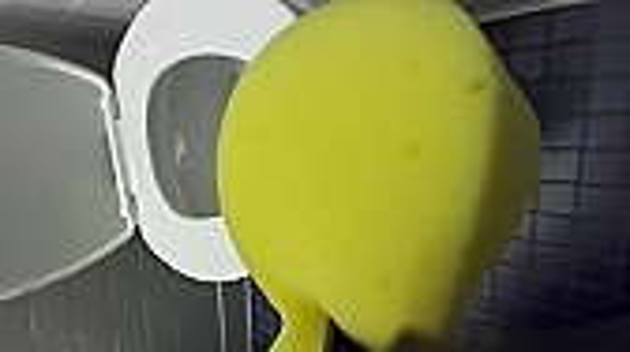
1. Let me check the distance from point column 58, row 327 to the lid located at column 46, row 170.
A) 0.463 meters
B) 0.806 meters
A) 0.463 meters
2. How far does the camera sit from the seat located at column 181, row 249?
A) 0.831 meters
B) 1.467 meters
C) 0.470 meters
C) 0.470 meters
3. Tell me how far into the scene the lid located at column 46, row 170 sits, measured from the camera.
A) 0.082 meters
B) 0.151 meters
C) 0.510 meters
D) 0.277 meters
C) 0.510 meters
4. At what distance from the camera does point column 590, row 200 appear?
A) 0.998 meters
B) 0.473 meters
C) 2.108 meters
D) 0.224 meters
B) 0.473 meters
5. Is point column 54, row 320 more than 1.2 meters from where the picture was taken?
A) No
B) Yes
A) No
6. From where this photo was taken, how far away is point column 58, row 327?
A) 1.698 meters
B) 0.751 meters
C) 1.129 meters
B) 0.751 meters
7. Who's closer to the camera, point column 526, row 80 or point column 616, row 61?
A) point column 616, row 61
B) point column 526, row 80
A) point column 616, row 61
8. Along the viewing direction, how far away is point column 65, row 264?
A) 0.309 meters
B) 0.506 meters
B) 0.506 meters
